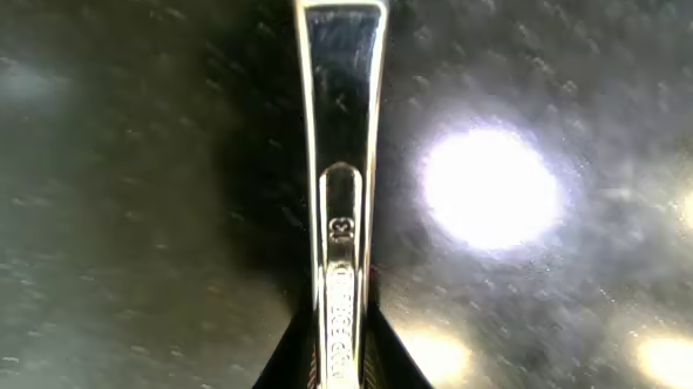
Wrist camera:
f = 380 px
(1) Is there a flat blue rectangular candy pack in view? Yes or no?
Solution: no
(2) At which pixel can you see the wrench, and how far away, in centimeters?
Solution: (340,193), 7.8 cm
